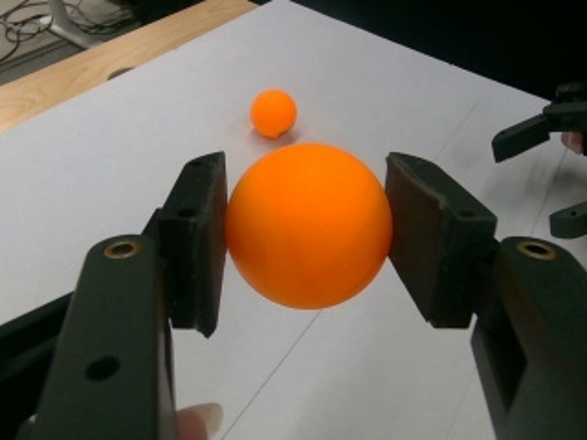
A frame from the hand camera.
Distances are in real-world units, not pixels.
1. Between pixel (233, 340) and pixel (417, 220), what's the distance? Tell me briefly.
The distance of pixel (233, 340) from pixel (417, 220) is about 16.6 cm.
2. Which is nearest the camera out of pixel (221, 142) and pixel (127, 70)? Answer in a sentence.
Looking at pixel (221, 142) and pixel (127, 70), what sits nearer the lens is pixel (221, 142).
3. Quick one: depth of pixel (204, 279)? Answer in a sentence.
Seen from the camera, pixel (204, 279) lies at a depth of 8.3 cm.
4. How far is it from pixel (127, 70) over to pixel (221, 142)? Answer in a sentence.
Pixel (221, 142) lies at a distance from pixel (127, 70) of about 18.9 cm.
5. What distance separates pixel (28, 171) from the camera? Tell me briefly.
The range from the camera to pixel (28, 171) is 30.0 cm.
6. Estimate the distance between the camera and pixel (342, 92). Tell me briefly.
Pixel (342, 92) is at a depth of 41.3 cm.
